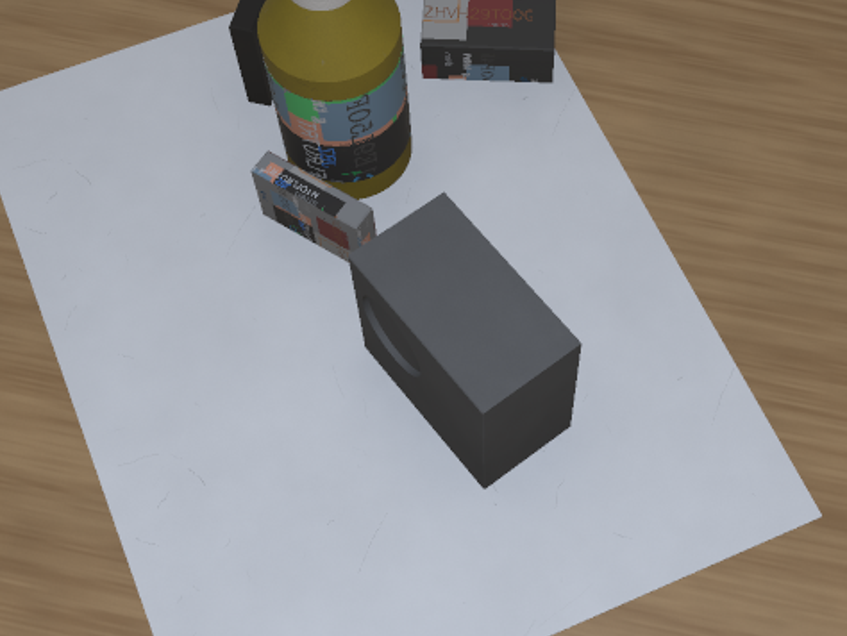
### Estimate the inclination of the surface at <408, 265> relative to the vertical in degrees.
90 degrees

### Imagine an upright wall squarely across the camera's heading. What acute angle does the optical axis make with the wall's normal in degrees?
62 degrees

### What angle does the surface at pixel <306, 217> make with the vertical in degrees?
0 degrees

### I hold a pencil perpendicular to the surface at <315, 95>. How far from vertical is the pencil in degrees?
90 degrees

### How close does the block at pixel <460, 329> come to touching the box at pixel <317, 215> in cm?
3.1 cm

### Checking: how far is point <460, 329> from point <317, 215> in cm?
11.6 cm

